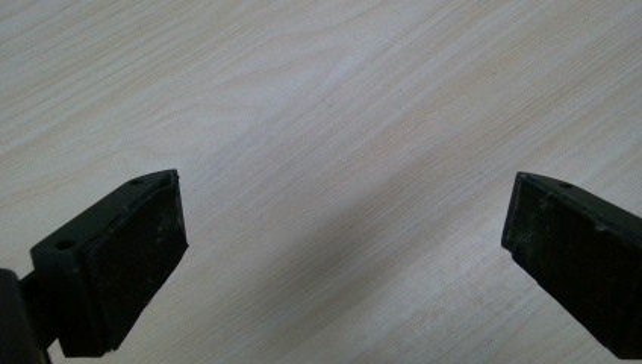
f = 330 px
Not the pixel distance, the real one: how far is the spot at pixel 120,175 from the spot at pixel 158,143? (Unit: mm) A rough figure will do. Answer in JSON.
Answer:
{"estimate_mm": 25}
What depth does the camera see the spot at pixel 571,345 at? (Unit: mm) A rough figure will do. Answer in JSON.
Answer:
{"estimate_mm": 150}
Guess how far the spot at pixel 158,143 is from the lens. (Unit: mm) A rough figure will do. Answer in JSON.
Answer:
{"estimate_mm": 171}
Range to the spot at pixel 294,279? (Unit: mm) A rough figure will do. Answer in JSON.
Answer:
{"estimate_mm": 157}
